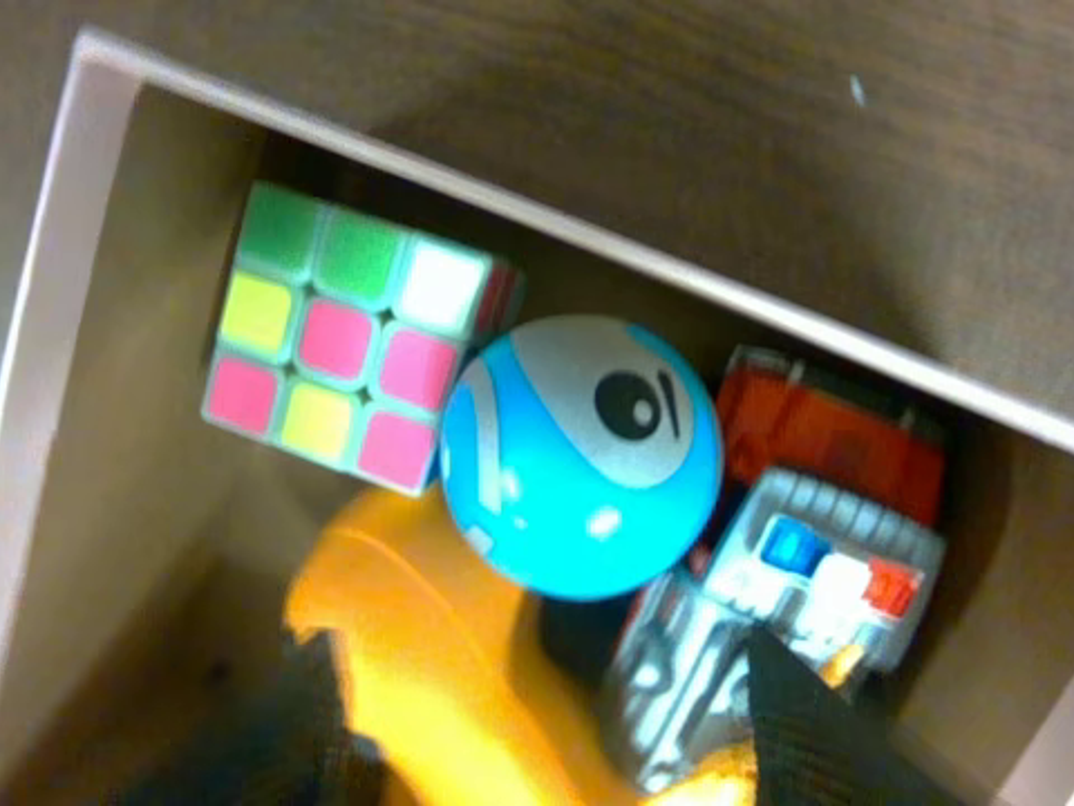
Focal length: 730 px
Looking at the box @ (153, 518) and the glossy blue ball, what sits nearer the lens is the glossy blue ball.
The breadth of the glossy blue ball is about 55 mm.
